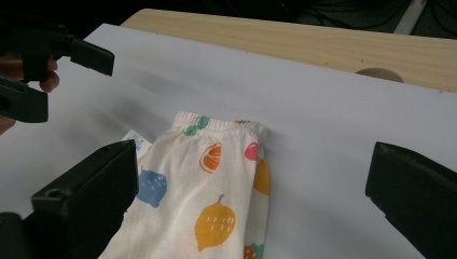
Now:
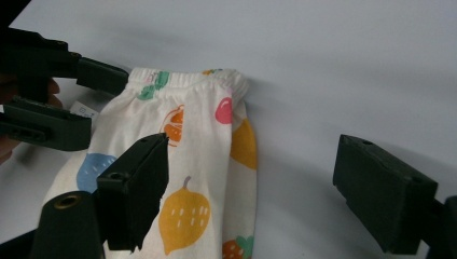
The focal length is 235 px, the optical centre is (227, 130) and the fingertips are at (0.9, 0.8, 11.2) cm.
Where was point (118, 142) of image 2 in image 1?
[166, 165]
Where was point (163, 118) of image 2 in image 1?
[202, 150]
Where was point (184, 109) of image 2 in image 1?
[221, 146]
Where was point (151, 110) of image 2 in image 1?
[193, 144]
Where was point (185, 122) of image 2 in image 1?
[223, 156]
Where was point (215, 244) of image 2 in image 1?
[237, 245]
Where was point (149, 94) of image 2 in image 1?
[192, 132]
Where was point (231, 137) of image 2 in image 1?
[255, 171]
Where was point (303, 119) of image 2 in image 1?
[306, 163]
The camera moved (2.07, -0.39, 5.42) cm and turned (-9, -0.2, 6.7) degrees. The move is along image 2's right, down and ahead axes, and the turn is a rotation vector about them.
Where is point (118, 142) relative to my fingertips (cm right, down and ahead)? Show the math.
Same point in image 1: (166, 165)
Lens distortion: small
Without the rotation = (166, 165) rotated by (9, 0.2, -6.7) degrees = (170, 135)
Disparity in x = 170 − 118 = 52 px
Pixels from centre = 170 − 227 = -57 px
Depth = (focal length × move right − pixels from centre × move ahead) ÷ disparity = (235 × 2.07 − (-57) × 5.42) ÷ 52 = (486.45 − (-308.94)) ÷ 52 = 795.39 ÷ 52 = 15.3 cm
Right of the camera = (x − centre x) × depth ÷ focal length = (118 − 227) × 15.3 ÷ 235 = -7.1 cm
Down from the camera = (y − centre y) × depth ÷ focal length = (142 − 130) × 15.3 ÷ 235 = 0.8 cm
From the fingertips = (right, down, depth) − fingertips = (-7.1, 0.8, 15.3) − (0.9, 0.8, 11.2) = (-8.0, 0.0, 4.1) cm
Would the fingertips close on that exact spot? no
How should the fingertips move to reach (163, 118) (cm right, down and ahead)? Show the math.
Same point in image 1: (202, 150)
Lens distortion: small
Without the rotation = (202, 150) rotated by (9, 0.2, -6.7) degrees = (203, 116)
Disparity in x = 203 − 163 = 40 px
Pixels from centre = 203 − 227 = -24 px
Depth = (focal length × move right − pixels from centre × move ahead) ÷ disparity = (235 × 2.07 − (-24) × 5.42) ÷ 40 = (486.45 − (-130.08)) ÷ 40 = 616.53 ÷ 40 = 15.4 cm
Right of the camera = (x − centre x) × depth ÷ focal length = (163 − 227) × 15.4 ÷ 235 = -4.2 cm
Down from the camera = (y − centre y) × depth ÷ focal length = (118 − 130) × 15.4 ÷ 235 = -0.8 cm
From the fingertips = (right, down, depth) − fingertips = (-4.2, -0.8, 15.4) − (0.9, 0.8, 11.2) = (-5.1, -1.6, 4.2) cm
Would the fingertips close on that exact spot? no
